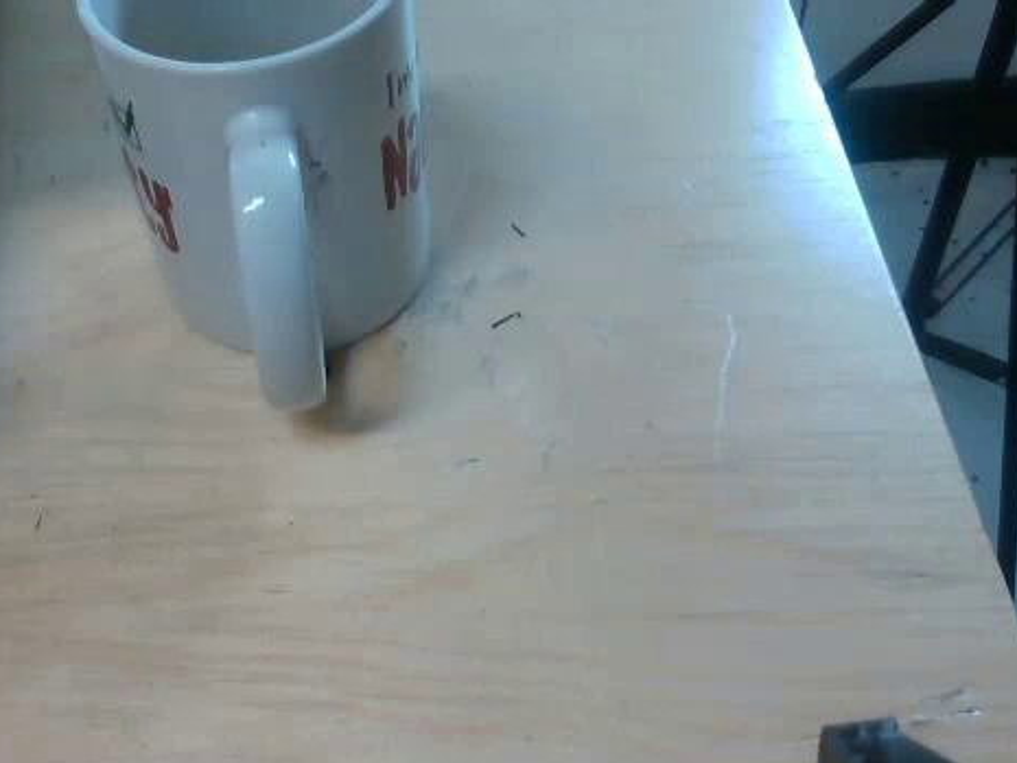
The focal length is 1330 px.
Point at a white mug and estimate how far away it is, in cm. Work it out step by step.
Location: (320, 154)
Endpoints: (141, 208), (426, 185)
Size in pixels = √((426 − 141)² + (208 − 185)²) = 286 px
True size ≈ 7.6 cm
Distance = focal length × true size ÷ size in pixels = 1330 × 7.6 ÷ 286 = 35.3 cm
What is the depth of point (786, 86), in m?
0.429
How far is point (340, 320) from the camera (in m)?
0.370
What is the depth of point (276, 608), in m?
0.331
